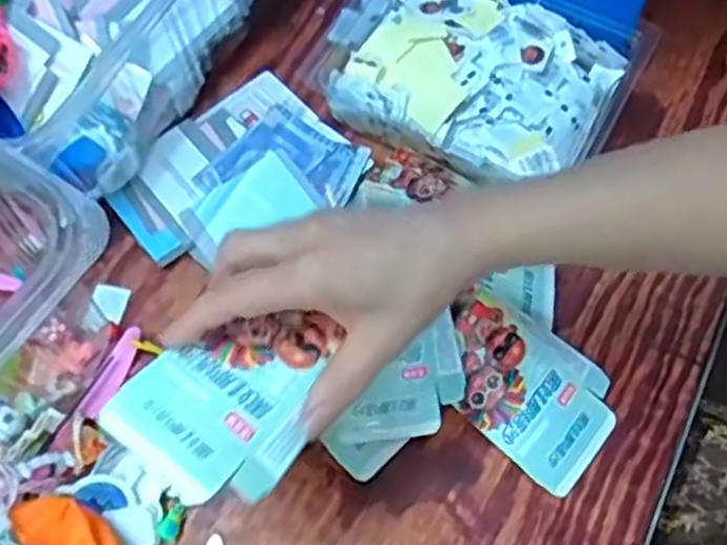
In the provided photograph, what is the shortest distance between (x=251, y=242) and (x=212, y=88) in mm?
265

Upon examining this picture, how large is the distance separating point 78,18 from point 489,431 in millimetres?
404

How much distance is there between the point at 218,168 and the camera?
0.588 metres

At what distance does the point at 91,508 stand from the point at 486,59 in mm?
393

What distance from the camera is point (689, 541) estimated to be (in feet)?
1.633

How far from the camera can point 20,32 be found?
55.8 cm

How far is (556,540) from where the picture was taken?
47.4 centimetres

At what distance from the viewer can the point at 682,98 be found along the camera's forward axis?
23.78 inches

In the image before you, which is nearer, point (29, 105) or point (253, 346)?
point (253, 346)

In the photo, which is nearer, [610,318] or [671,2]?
[610,318]

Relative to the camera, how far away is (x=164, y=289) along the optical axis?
0.562 metres

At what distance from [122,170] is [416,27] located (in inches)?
9.26

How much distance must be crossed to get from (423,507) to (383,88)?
288mm

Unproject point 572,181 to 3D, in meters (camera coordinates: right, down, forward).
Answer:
(0.101, -0.044, 0.376)

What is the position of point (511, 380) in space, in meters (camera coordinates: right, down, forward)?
(0.091, 0.066, 0.486)

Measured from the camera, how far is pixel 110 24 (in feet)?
1.881

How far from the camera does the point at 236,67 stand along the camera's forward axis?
0.633 meters

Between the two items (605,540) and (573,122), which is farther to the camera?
(573,122)

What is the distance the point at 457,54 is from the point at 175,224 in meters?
0.236

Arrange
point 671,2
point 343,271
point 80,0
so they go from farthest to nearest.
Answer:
point 671,2 → point 80,0 → point 343,271

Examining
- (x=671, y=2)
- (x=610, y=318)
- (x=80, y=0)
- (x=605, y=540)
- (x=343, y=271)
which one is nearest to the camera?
(x=343, y=271)

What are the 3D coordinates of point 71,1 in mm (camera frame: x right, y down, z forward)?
(-209, -195, 589)

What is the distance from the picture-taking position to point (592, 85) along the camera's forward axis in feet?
1.880
